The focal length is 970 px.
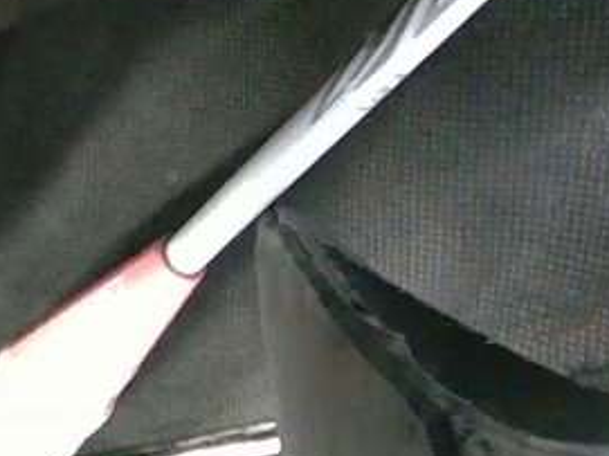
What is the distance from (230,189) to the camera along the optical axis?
196mm

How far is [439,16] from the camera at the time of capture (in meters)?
0.163

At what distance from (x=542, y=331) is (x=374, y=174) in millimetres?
39

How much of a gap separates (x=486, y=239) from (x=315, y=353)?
0.075 metres

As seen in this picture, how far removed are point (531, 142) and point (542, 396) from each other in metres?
0.095

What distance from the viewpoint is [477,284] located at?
185 mm

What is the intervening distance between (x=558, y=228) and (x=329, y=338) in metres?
0.080

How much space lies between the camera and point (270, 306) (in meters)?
0.144

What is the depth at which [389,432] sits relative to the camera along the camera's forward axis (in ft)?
0.284

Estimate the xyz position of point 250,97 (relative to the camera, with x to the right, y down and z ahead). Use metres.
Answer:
(-0.011, -0.026, 0.190)

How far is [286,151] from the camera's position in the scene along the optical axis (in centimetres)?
18.7

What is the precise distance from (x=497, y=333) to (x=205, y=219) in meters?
0.059

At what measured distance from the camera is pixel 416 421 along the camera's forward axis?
0.080 metres

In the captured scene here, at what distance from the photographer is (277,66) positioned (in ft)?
0.608

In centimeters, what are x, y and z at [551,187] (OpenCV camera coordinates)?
(4.0, -0.7, 17.4)

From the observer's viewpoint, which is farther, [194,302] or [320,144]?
[194,302]

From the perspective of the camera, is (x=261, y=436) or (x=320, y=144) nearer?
(x=320, y=144)

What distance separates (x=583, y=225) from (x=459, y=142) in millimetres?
24

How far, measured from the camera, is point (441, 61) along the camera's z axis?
0.172 meters

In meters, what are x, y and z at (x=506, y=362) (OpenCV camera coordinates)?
(0.017, 0.012, 0.094)
